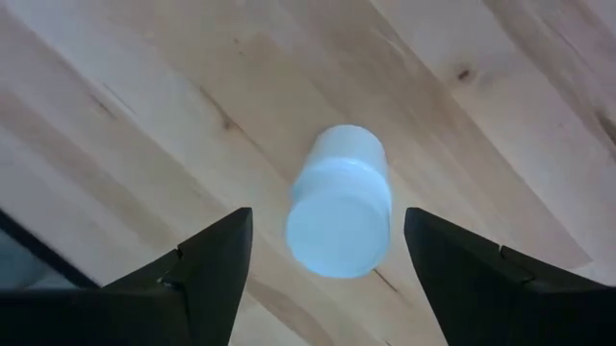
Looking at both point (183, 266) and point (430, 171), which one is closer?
point (183, 266)

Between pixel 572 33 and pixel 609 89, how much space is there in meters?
0.030

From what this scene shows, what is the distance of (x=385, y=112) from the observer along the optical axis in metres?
0.153

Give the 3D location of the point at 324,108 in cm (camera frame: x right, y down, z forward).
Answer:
(0.9, -3.2, 15.8)

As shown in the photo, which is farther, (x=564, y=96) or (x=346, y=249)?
(x=564, y=96)

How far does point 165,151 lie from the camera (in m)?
0.186

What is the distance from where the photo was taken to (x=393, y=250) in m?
0.184

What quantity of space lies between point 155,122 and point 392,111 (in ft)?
0.431

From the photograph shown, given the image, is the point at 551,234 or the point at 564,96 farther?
the point at 551,234

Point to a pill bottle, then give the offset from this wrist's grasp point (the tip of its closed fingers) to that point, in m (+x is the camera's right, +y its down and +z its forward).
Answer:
(339, 204), offset (0.000, -0.008, -0.012)

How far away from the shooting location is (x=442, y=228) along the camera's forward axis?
8.7cm

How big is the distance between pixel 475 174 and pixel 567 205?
0.048 meters

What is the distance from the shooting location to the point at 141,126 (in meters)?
0.182

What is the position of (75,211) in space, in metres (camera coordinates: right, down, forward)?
(-0.163, 0.029, 0.219)

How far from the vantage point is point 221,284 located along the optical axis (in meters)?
0.076

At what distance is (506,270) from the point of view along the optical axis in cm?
6.4

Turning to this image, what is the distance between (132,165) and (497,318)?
20.0 cm

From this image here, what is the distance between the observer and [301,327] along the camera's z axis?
0.223m
